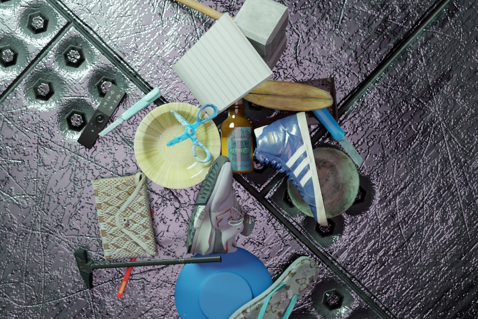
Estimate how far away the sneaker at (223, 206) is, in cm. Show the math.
Opposite edges: (225, 156), (193, 254)
True span parallel to the image plane ≈ 21.7 cm
Apparent span = √((225 − 193)² + (254 − 156)²) = 103 px
Focal length ≈ 450 px
Distance from the camera = focal length × true span ÷ apparent span = 450 × 21.7 ÷ 103 = 94.8 cm
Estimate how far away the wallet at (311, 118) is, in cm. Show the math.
Opposite edges: (310, 79), (319, 124)
True span parallel to the image plane ≈ 9.9 cm
Apparent span = √((319 − 310)² + (124 − 79)²) = 46 px
Distance from the camera = focal length × true span ÷ apparent span = 450 × 9.9 ÷ 46 = 96.8 cm
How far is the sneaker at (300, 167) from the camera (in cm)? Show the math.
Opposite edges: (299, 112), (323, 226)
True span parallel to the image plane ≈ 23.8 cm
Apparent span = √((323 − 299)² + (226 − 112)²) = 116 px
Distance from the camera = focal length × true span ÷ apparent span = 450 × 23.8 ÷ 116 = 92.3 cm
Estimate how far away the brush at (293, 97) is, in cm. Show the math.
Opposite edges: (247, 94), (332, 103)
True span parallel to the image plane ≈ 18.1 cm
Apparent span = √((332 − 247)² + (103 − 94)²) = 85 px
Distance from the camera = focal length × true span ÷ apparent span = 450 × 18.1 ÷ 85 = 95.8 cm
